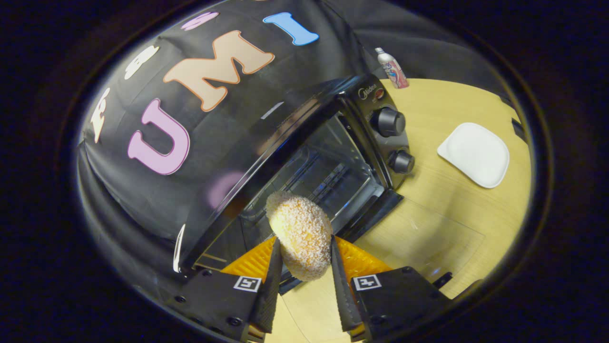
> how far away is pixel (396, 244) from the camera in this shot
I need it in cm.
17.0 cm
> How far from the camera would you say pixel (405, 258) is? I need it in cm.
14.8 cm
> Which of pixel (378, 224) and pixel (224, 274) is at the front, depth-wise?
Pixel (224, 274)
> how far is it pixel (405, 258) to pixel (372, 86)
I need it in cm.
23.4 cm
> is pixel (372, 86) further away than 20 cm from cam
Nope
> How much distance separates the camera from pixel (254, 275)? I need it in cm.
7.3 cm
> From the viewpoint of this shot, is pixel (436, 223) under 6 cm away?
Nope
